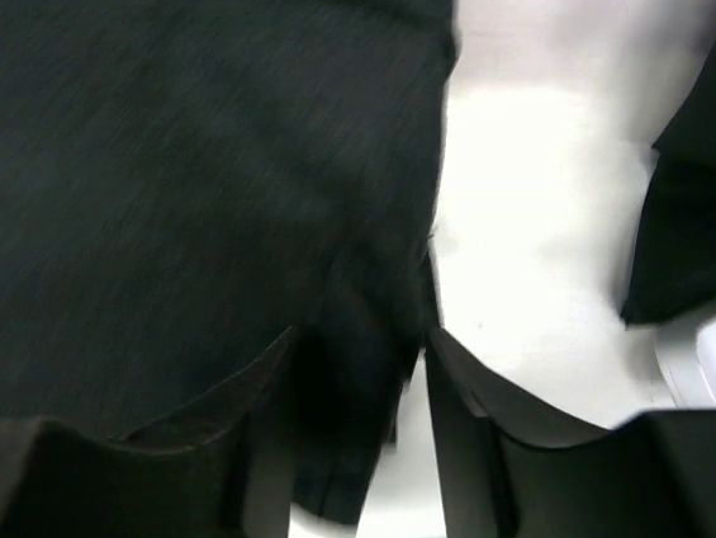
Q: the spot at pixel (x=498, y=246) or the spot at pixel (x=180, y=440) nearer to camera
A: the spot at pixel (x=180, y=440)
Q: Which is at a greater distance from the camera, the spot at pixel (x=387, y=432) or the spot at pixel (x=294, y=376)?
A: the spot at pixel (x=387, y=432)
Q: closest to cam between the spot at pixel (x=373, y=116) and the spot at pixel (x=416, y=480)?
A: the spot at pixel (x=373, y=116)
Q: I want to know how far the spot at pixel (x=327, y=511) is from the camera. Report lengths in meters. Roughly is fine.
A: 0.19 meters
